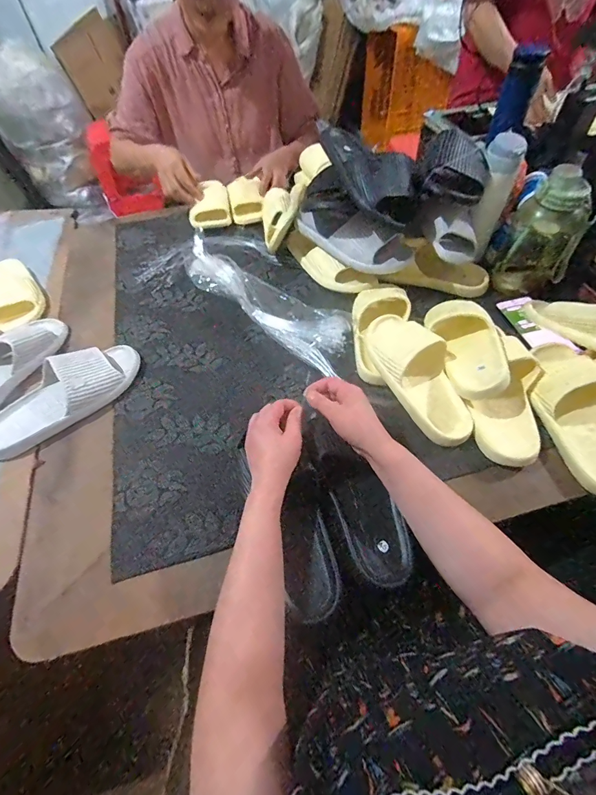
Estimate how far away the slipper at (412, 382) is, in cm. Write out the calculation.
Edge pixels: (383, 316), (467, 440)
Real size across the line of sight ≈ 23.5 cm
Apparent size = √((467 − 383)² + (440 − 316)²) = 150 px
Focal length ≈ 370 px
Distance from the camera = focal length × real size ÷ apparent size = 370 × 23.5 ÷ 150 = 58.0 cm
